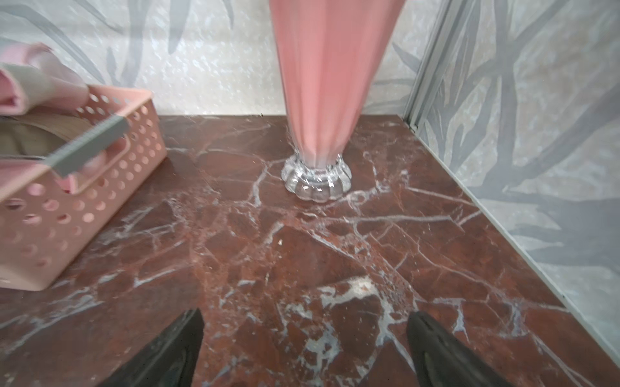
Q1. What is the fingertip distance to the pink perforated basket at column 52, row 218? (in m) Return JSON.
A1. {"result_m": 0.216}

